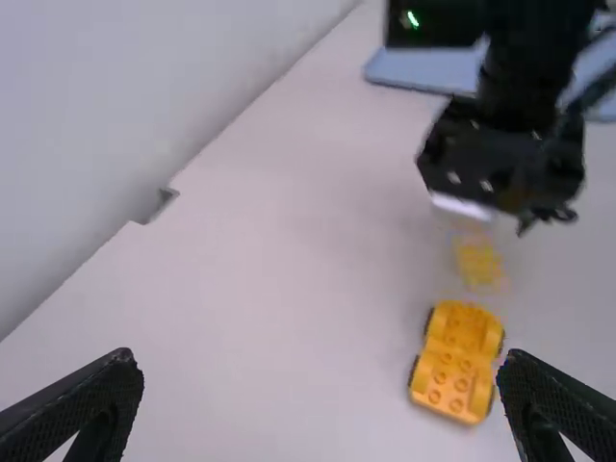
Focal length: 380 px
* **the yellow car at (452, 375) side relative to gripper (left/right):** right
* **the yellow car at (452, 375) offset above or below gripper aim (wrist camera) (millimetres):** 153 down
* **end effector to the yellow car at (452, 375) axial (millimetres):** 142
